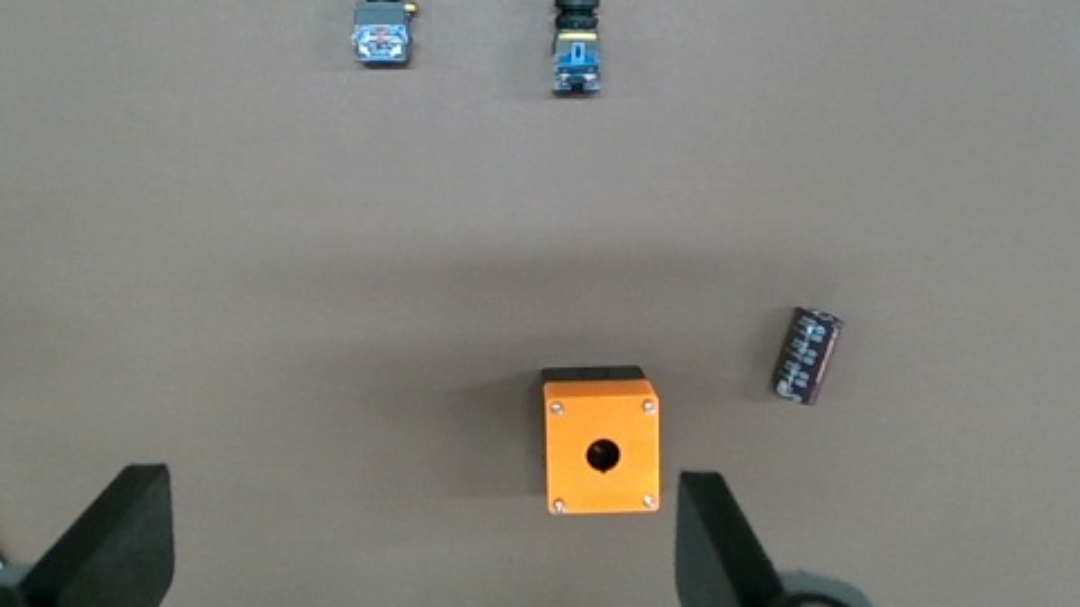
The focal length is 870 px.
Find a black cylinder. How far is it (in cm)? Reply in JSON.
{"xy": [803, 355], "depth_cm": 59.2}
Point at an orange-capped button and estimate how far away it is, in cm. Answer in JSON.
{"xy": [574, 34], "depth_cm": 55.9}
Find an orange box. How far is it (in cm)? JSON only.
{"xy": [601, 446], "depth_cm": 56.5}
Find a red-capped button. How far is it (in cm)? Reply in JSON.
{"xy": [384, 7], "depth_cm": 56.1}
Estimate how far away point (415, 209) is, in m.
0.604
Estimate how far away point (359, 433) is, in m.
0.621
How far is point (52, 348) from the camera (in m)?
0.616
